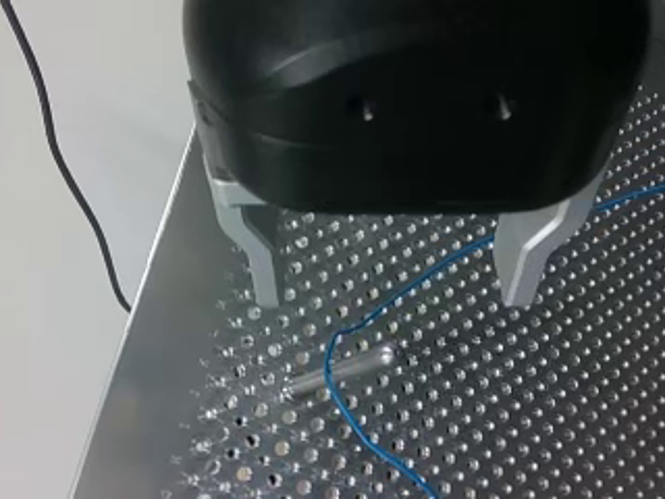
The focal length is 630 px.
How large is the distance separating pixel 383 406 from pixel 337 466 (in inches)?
2.04

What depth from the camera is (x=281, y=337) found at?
42.4 centimetres

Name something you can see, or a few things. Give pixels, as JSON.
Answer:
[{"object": "blue cable", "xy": [343, 410]}, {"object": "thin post", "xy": [343, 369]}]

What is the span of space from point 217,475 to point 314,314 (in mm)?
121

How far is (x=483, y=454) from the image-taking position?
45.7 cm

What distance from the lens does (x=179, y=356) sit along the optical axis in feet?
1.308

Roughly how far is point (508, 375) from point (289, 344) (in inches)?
6.83

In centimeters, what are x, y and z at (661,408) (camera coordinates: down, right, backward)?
(13.2, 27.4, -51.8)

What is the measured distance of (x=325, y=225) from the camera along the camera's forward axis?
1.510ft

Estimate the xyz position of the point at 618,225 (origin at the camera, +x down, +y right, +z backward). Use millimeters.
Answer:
(-21, 254, -559)

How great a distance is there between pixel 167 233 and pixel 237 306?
0.067 metres

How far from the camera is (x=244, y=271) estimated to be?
429mm

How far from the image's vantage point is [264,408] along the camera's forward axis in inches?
15.98

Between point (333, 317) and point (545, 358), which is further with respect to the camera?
point (545, 358)

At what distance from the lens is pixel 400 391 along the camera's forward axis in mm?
443

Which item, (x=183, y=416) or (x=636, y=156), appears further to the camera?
(x=636, y=156)

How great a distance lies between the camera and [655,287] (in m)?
0.553

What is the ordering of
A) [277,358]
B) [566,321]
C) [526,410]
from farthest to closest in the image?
[566,321] > [526,410] > [277,358]
